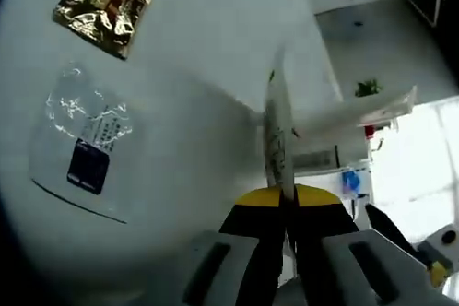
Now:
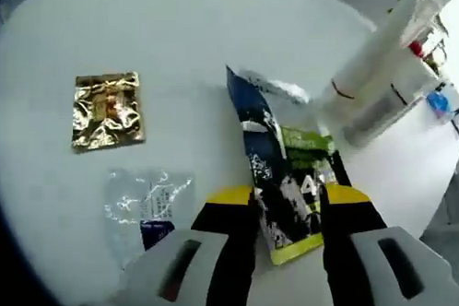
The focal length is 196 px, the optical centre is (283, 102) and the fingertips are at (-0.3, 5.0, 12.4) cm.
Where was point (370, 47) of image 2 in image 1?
[335, 110]
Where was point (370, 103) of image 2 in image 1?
[312, 150]
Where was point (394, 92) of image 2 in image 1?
[334, 152]
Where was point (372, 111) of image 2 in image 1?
[308, 157]
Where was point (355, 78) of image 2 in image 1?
[312, 125]
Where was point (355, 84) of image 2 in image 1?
[309, 129]
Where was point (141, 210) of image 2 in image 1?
[84, 126]
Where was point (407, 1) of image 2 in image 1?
[386, 95]
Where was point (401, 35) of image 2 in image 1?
[363, 116]
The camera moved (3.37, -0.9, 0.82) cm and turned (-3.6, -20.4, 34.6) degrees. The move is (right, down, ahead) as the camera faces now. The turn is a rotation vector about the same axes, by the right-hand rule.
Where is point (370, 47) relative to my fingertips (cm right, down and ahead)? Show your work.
Same point in image 1: (335, 110)
Lens distortion: too large to triangulate
Estimated depth: about 17.0 cm
Right of the camera: about 8.4 cm
Down from the camera: about -5.3 cm
From the fingertips = (right, down, depth) - fingertips = (8.4, -5.3, 17.0) - (-0.3, 5.0, 12.4) = (8.7, -10.3, 4.6) cm
If I closed now, would that point be between the fingertips? no
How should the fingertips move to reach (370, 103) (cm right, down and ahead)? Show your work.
Same point in image 1: (312, 150)
Lens distortion: too large to triangulate
Estimated depth: about 19.1 cm
Right of the camera: about 9.2 cm
Down from the camera: about 0.1 cm
From the fingertips = (right, down, depth) - fingertips = (9.2, 0.1, 19.1) - (-0.3, 5.0, 12.4) = (9.5, -4.9, 6.7) cm
If I closed now, would that point be between the fingertips? no
